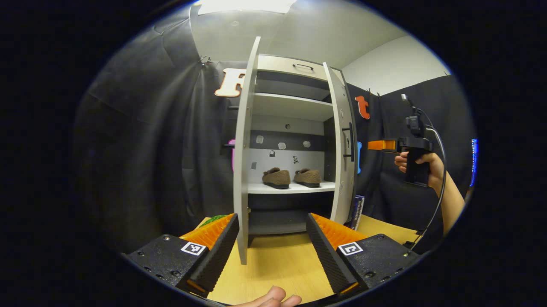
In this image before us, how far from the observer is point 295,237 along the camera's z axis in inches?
22.47

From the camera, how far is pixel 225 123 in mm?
797

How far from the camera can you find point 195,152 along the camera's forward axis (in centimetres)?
74.7

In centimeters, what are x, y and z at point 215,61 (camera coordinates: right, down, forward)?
(-50.8, -94.8, 84.1)

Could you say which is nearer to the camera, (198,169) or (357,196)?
(357,196)

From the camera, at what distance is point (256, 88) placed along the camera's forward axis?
2.274ft

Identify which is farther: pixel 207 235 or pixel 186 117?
pixel 186 117

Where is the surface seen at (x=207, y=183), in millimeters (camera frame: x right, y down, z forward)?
(-407, 198, 772)

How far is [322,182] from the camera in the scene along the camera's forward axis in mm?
706

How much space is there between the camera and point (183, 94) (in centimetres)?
59.8

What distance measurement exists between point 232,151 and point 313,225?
0.76m

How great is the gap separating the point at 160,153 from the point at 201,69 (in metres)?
0.81

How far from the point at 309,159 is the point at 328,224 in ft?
2.32

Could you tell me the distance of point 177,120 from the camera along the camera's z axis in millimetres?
597

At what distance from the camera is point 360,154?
83.8 cm

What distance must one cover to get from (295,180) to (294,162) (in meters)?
0.13

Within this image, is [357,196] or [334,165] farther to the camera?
[334,165]
